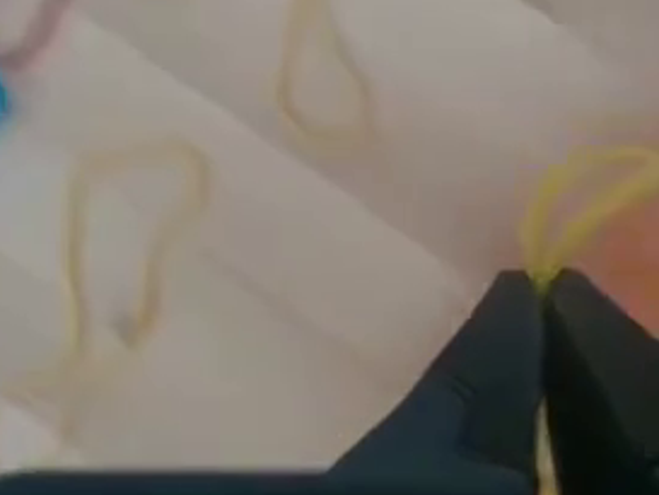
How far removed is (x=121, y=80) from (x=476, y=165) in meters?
0.13

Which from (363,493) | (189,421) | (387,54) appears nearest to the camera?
(363,493)

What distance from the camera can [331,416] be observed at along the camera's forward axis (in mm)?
307

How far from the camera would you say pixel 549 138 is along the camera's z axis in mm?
271

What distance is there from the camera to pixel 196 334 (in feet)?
1.02

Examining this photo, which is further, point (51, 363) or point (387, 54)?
point (51, 363)

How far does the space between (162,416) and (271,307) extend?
61mm

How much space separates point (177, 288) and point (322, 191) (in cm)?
6.7

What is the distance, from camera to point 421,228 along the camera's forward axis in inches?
11.27

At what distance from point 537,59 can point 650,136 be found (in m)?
0.05

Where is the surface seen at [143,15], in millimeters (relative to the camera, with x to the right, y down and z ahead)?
(-67, -85, 292)

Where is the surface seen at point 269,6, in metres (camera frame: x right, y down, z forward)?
(-0.021, -0.087, 0.282)

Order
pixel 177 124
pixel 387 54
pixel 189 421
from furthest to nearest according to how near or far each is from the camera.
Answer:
pixel 189 421 > pixel 177 124 > pixel 387 54

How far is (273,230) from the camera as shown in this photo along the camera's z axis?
0.976 feet

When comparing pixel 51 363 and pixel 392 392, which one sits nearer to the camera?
pixel 392 392

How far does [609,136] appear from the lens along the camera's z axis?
266 millimetres

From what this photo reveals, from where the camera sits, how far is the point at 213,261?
11.99 inches

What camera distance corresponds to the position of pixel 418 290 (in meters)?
0.29

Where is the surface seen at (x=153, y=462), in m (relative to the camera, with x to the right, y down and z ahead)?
(-0.066, 0.081, 0.325)

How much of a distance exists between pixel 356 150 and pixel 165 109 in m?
0.07

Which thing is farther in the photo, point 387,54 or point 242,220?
point 242,220

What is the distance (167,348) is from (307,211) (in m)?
0.08

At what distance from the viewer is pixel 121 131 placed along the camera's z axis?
30.2cm
